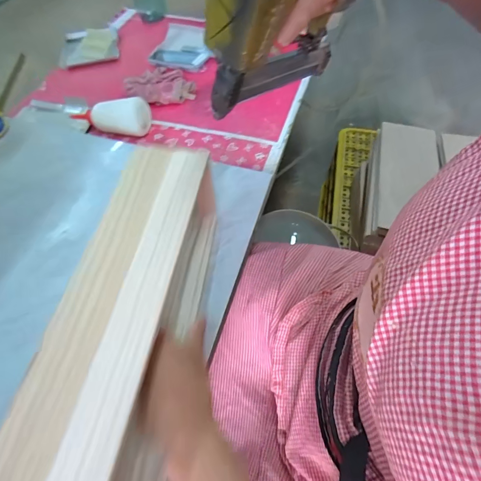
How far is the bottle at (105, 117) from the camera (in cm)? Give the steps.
Endpoints: (70, 117), (151, 117)
Actual span: about 15.2 cm
Span in pixels = 151 - 70 = 81 px
Focal length: about 310 px
Distance from the camera = focal length * actual span / span in pixels = 310 * 15.2 / 81 = 58.2 cm
